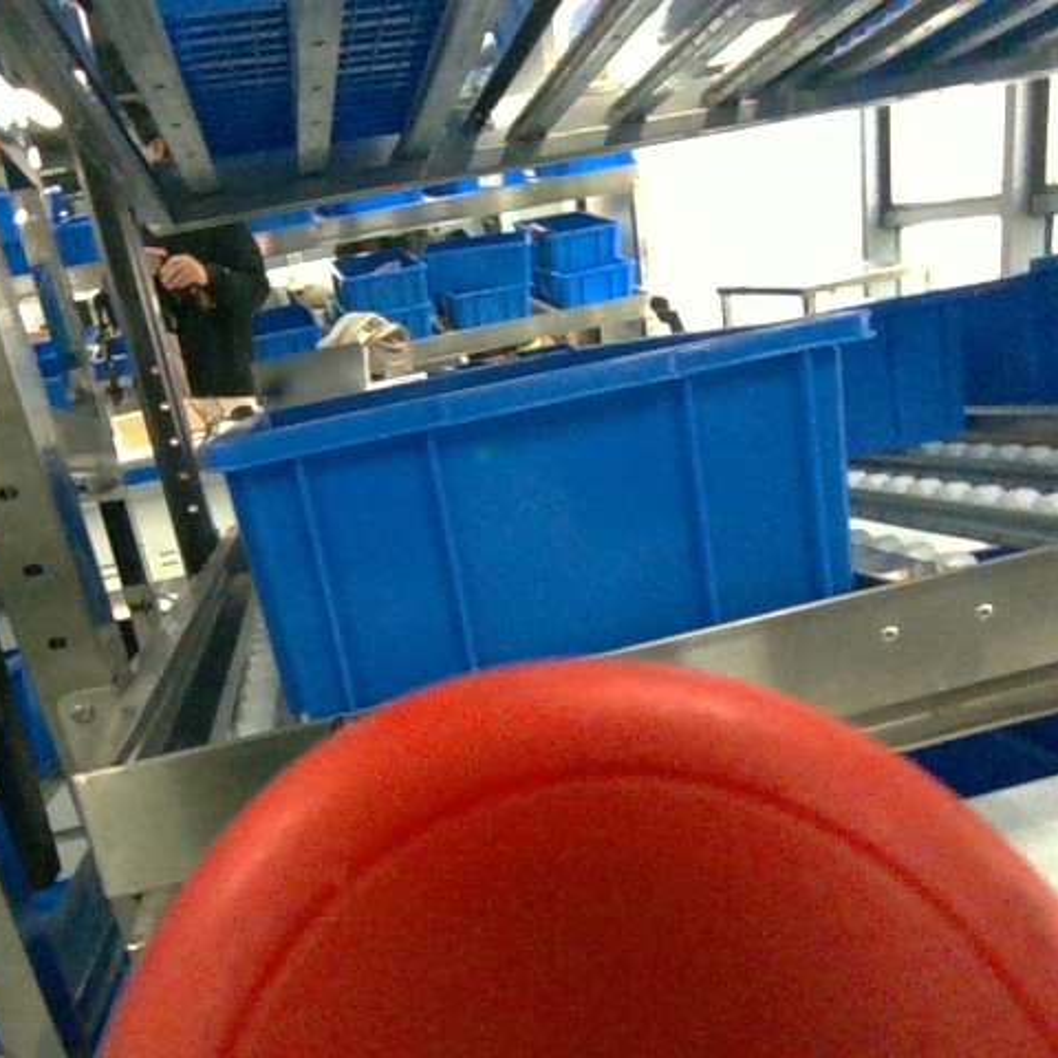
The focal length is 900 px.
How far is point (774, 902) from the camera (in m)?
0.134
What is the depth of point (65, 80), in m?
0.780
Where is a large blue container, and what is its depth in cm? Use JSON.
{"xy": [547, 505], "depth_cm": 47.3}
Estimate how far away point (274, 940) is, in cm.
13.6
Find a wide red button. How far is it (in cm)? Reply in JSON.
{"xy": [613, 882], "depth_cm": 13.0}
